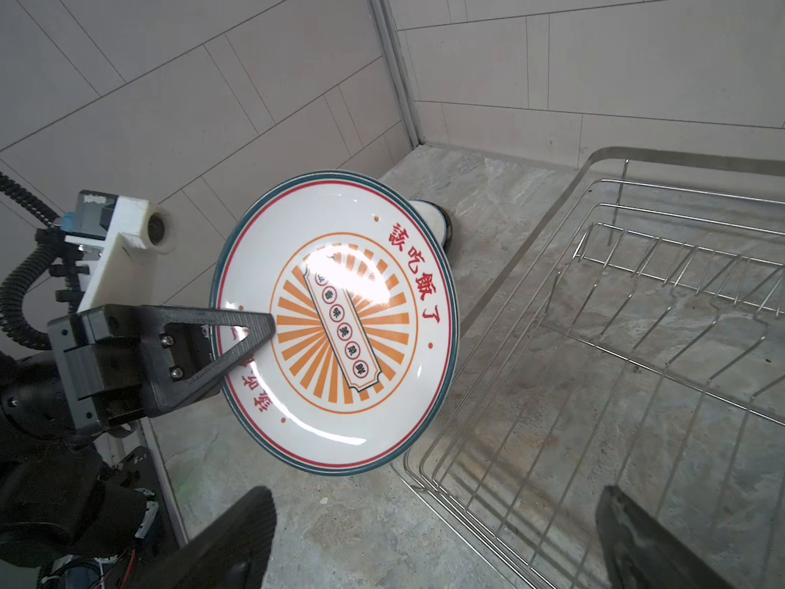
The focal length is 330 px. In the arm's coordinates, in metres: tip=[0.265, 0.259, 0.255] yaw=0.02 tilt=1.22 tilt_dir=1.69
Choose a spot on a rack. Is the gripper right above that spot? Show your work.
Rack: pixel (687, 357)
Spot straight below the gripper: below the image
Error right in the image ~ 0.211 m
Error up in the image ~ 0.166 m
Image right, in the arm's axes = (cos(yaw), sin(yaw)) = (cos(0.02), sin(0.02)) = (1.000, 0.020)
Image up, in the arm's axes = (-sin(yaw), cos(yaw)) = (-0.020, 1.000)
Move = error right * image right + error up * image up = 0.211 * (1.000, 0.020) + 0.166 * (-0.020, 1.000) = (0.208, 0.170) m
New position = tip + move = (0.265, 0.259) + (0.208, 0.170) = (0.473, 0.429) m
Length of the move = sqrt(0.208**2 + 0.170**2) = 0.269 m
Lined up (within 0.02 m)? 0.269 >= 0.02, so no
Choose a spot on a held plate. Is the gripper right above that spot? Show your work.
Held plate: pixel (340, 327)
Spot straight below the gripper: below the image
Error right in the image ~ -0.070 m
Error up in the image ~ 0.116 m
Image right, in the arm's axes = (cos(yaw), sin(yaw)) = (cos(0.02), sin(0.02)) = (1.000, 0.020)
Image up, in the arm's axes = (-sin(yaw), cos(yaw)) = (-0.020, 1.000)
Move = error right * image right + error up * image up = -0.070 * (1.000, 0.020) + 0.116 * (-0.020, 1.000) = (-0.072, 0.115) m
New position = tip + move = (0.265, 0.259) + (-0.072, 0.115) = (0.193, 0.374) m
Length of the move = sqrt((-0.072)**2 + 0.115**2) = 0.136 m
Lined up (within 0.02 m)? 0.136 >= 0.02, so no
